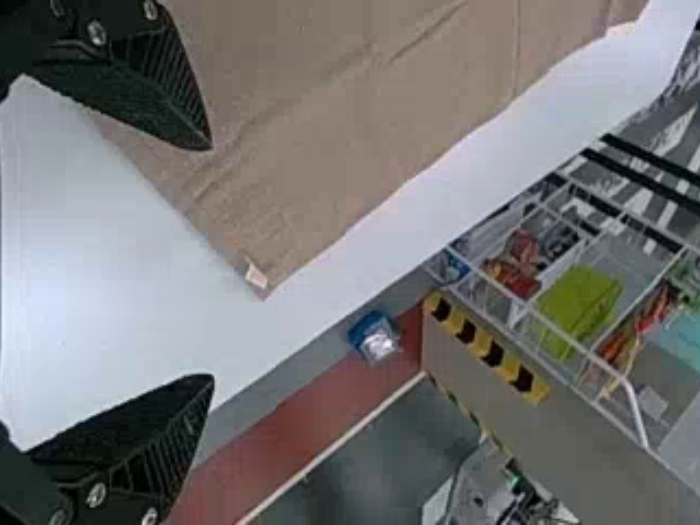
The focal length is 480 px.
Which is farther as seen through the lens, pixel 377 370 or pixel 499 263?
pixel 377 370

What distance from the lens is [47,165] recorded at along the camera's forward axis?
0.31 metres

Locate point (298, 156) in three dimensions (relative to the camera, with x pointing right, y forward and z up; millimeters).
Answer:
(-44, 430, 95)

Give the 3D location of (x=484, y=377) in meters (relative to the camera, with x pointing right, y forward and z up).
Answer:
(0.732, 2.514, -0.622)

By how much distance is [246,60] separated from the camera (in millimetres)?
349

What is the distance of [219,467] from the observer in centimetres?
225.7

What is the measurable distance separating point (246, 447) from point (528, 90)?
2.16 metres

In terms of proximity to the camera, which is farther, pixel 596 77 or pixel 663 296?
pixel 663 296

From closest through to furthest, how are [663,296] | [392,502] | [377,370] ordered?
[663,296], [377,370], [392,502]

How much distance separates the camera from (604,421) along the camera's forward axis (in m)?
2.05

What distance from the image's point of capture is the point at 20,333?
36.9 cm

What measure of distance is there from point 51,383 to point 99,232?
14.4 cm

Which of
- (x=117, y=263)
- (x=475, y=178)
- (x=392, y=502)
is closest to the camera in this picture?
(x=117, y=263)

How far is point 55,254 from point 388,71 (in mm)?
308

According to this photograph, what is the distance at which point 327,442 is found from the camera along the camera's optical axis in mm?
2895

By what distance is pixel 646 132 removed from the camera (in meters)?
3.44

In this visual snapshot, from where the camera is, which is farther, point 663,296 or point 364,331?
point 364,331

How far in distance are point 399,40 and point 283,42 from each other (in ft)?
0.39

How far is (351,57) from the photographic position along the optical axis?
40.2 centimetres

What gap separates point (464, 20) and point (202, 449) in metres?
2.06

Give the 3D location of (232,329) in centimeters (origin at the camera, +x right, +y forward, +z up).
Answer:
(-12.0, 51.0, -6.9)

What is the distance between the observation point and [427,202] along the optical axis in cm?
60.6

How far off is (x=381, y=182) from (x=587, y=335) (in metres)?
1.59
